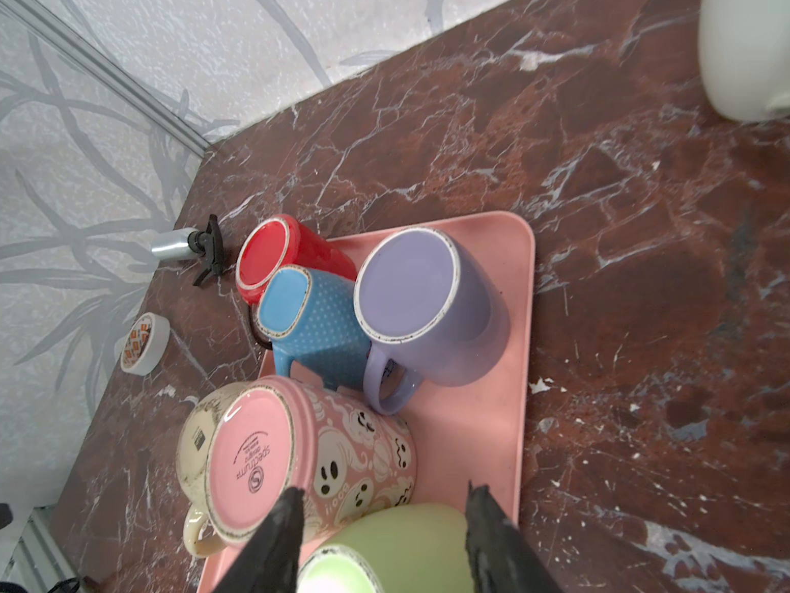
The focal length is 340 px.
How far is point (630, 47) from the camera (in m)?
0.28
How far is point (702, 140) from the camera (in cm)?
22.9
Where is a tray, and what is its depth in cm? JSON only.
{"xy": [466, 423], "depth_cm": 24.6}
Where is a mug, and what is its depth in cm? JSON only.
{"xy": [296, 434], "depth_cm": 17.4}
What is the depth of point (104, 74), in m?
0.64
